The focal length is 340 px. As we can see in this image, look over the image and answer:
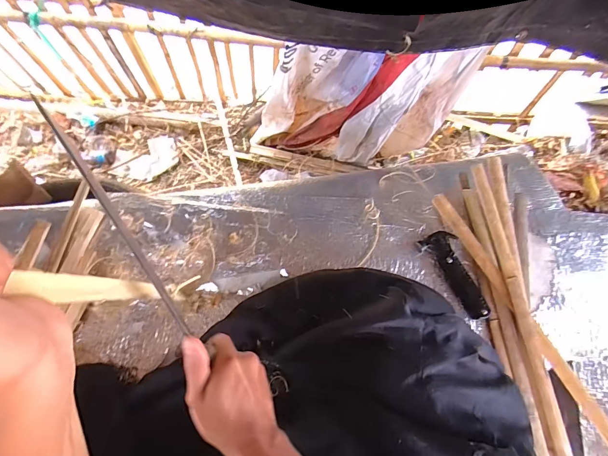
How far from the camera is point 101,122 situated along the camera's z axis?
1.41 meters

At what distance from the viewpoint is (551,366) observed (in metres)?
0.56

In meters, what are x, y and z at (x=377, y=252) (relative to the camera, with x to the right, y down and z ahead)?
(0.130, 0.043, 0.611)

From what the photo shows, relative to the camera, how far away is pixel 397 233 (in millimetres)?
625

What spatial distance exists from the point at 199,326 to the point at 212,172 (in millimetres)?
922

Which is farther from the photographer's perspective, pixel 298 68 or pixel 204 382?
pixel 298 68

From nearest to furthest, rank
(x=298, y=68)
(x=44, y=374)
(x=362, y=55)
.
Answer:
(x=44, y=374)
(x=362, y=55)
(x=298, y=68)

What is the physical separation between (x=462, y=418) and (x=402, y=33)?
2.588ft

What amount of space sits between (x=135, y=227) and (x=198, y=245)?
11.4cm

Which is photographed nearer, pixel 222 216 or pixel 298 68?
pixel 222 216

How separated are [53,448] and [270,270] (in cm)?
42.6

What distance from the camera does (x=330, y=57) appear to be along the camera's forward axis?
0.95m

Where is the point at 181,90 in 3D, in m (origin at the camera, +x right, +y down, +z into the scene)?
(-0.532, -0.595, 1.465)

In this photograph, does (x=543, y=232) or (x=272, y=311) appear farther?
(x=543, y=232)

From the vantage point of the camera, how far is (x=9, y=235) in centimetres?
57.5

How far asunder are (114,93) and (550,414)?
175.4 centimetres

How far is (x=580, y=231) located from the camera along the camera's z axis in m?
0.66

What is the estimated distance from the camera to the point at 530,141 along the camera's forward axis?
144.4cm

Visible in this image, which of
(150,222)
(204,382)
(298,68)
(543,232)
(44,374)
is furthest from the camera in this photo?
(298,68)

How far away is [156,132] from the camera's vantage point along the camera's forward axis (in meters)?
1.42

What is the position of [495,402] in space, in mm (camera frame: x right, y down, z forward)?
(233, 213, 423)

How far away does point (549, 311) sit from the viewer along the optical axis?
1.992 ft

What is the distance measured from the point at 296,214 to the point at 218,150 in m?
0.89
